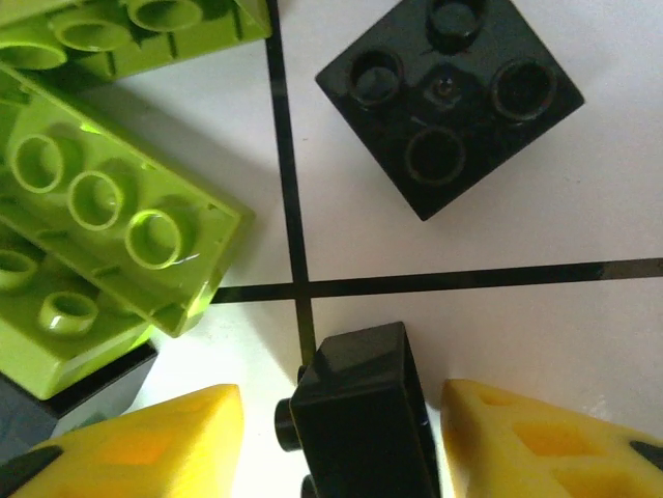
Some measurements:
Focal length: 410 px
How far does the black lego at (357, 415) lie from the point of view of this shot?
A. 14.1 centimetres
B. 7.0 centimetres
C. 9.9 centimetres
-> B.
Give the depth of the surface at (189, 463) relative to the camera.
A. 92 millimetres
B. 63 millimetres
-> B.
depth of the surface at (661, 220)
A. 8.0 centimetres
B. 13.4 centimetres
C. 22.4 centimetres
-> A.
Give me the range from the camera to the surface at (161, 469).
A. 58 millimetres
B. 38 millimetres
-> A.
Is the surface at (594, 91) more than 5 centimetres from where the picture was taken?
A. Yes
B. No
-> A.
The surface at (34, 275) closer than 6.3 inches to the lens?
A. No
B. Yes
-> B.
